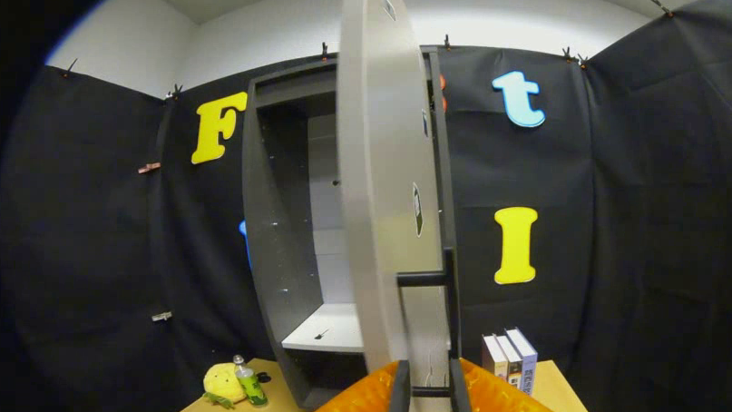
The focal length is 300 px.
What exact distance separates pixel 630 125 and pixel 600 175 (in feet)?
0.780

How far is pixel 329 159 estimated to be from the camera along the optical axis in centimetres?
81.3

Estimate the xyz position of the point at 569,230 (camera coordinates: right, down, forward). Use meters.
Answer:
(0.669, 0.079, 0.819)

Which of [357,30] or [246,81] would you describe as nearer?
[357,30]

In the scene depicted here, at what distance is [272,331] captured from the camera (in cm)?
50.0

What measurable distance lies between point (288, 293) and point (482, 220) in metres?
0.635

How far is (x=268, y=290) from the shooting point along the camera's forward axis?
1.726 ft

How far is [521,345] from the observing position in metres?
0.469

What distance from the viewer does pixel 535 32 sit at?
864mm

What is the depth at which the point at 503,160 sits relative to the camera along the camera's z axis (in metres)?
0.881

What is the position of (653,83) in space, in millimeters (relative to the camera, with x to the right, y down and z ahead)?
(812, -479, 496)

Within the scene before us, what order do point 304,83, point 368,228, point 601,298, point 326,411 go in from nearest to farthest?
point 326,411
point 368,228
point 304,83
point 601,298

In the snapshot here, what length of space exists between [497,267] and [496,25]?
1.081m

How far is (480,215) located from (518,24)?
0.939 m

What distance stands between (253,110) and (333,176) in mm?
334

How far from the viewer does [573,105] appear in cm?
81.9

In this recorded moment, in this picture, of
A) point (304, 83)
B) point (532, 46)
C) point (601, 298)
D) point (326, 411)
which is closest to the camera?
point (326, 411)

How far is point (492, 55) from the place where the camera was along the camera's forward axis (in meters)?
0.898

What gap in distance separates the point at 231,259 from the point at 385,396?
983 millimetres

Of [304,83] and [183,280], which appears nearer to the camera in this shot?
[304,83]

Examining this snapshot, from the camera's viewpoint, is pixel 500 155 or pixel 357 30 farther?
pixel 500 155

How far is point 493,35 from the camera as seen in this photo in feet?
2.957

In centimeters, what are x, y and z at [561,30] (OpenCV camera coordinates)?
(74.0, -89.9, 83.3)
